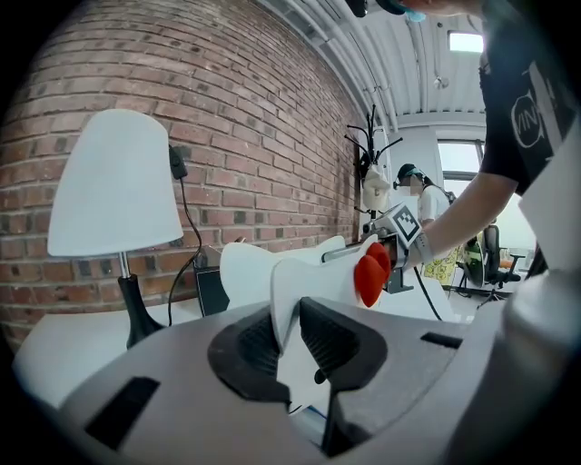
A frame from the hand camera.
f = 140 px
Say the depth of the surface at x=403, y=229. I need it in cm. 20.6 centimeters
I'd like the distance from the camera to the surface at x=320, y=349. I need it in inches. 3.2 inches
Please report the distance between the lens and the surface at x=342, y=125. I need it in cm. 98.8 centimeters
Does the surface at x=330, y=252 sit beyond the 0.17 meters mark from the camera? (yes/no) yes
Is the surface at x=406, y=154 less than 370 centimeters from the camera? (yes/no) yes
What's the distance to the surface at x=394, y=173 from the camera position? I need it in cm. 185.2 centimeters
